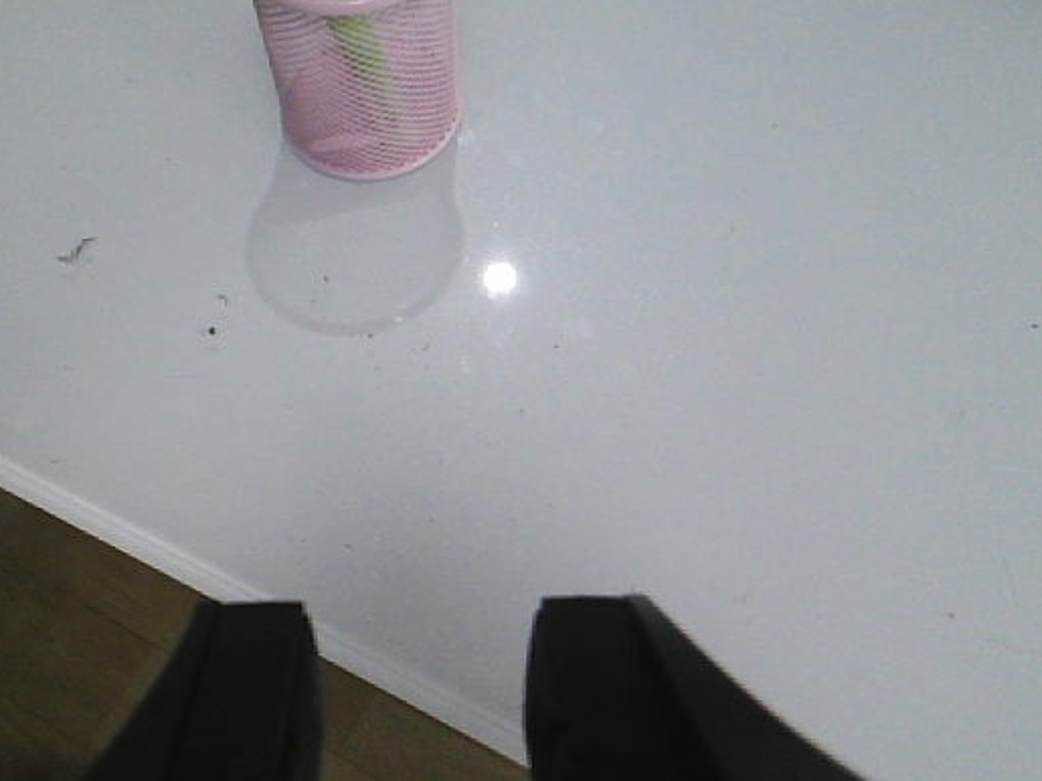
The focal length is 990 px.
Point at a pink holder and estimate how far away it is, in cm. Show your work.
Location: (363, 65)
Edges: (270, 61), (456, 61)
Apparent size = 456 - 270 = 186 px
True size ≈ 7.5 cm
Distance = focal length · true size / apparent size = 990 · 7.5 / 186 = 39.9 cm
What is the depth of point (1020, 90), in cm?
43.6
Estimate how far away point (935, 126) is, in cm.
43.0
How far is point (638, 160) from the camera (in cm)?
43.3
